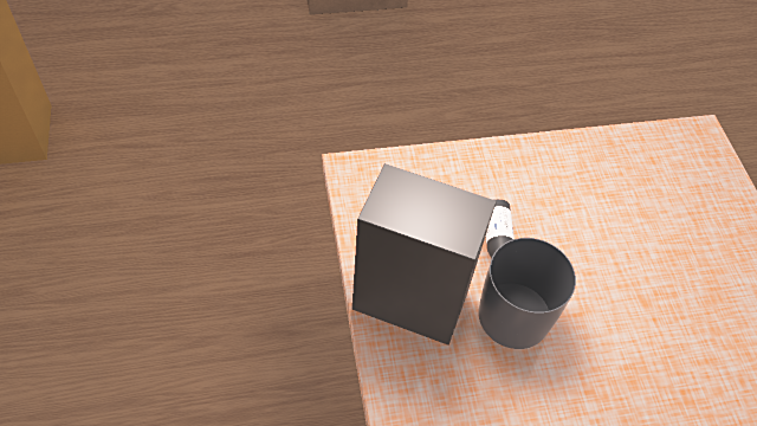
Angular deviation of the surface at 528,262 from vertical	2 deg
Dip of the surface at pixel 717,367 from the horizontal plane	0 deg
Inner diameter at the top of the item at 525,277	12 centimeters
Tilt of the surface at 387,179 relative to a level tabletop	0 deg
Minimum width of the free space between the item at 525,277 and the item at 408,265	2 centimeters
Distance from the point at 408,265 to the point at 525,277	26 centimeters
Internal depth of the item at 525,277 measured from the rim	12 centimeters
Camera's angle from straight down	35 deg
